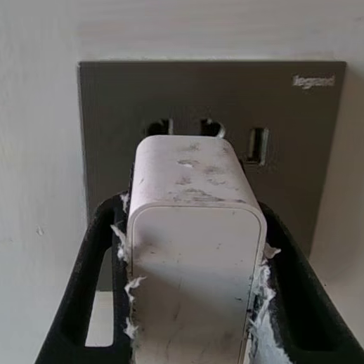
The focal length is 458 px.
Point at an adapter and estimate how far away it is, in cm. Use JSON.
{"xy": [195, 266], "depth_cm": 9.9}
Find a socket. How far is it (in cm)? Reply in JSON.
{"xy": [306, 154], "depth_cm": 15.9}
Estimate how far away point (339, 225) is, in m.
0.180
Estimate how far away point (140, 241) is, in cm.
9.7
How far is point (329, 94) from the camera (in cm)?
14.9
